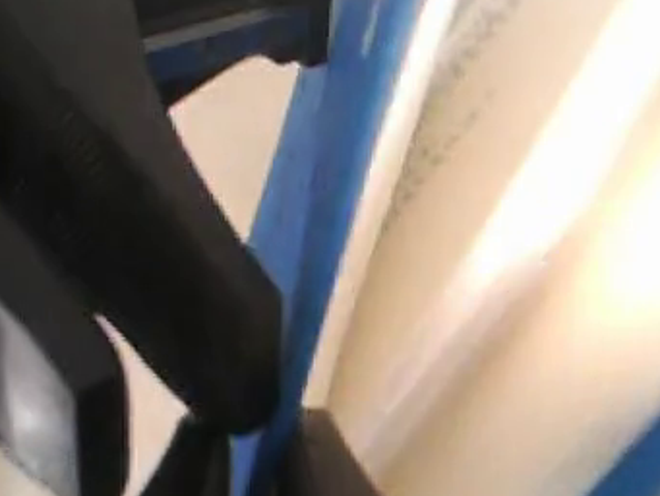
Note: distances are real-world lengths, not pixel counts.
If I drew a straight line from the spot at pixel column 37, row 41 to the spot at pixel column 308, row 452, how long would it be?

66 millimetres

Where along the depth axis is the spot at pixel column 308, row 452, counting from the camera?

105 millimetres

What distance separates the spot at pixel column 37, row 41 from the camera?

126 millimetres

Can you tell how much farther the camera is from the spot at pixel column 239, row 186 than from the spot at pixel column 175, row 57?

206 millimetres

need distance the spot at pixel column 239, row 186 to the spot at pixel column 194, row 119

59 millimetres

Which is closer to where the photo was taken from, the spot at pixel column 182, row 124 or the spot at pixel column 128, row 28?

The spot at pixel column 128, row 28

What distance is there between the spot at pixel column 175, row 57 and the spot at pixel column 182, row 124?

260 millimetres

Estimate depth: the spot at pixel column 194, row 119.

407 millimetres

